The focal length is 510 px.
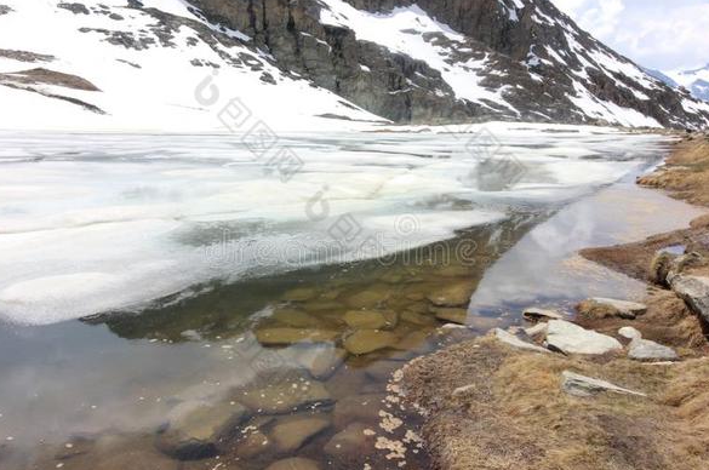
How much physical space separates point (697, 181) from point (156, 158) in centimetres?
2064

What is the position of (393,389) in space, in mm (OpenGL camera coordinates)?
(345, -1373, -4555)

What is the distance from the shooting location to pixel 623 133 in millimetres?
74095

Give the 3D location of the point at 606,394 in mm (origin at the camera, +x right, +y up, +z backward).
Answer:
(1994, -1261, -4049)

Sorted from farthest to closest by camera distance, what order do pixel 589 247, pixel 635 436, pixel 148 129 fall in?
1. pixel 148 129
2. pixel 589 247
3. pixel 635 436

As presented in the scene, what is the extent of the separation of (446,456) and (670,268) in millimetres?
5481

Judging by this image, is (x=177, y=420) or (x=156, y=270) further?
(x=156, y=270)

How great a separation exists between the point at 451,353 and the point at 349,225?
17.9 ft

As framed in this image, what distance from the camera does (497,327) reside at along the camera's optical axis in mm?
5925

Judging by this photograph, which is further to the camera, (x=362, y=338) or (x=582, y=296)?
(x=582, y=296)

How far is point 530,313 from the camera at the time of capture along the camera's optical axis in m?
6.21

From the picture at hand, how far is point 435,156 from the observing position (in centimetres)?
2714

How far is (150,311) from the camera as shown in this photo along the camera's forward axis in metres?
5.96

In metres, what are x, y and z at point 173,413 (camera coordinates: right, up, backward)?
(-1.44, -1.42, -4.08)

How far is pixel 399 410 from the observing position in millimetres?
4239

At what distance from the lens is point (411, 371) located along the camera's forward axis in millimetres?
4824

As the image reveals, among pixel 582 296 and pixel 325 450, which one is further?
pixel 582 296

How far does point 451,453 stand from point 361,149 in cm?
2796

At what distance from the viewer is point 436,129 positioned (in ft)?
233

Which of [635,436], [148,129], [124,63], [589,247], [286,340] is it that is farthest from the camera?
[124,63]

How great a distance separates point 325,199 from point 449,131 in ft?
181

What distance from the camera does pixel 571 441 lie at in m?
3.47

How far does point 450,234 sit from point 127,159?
15518 mm
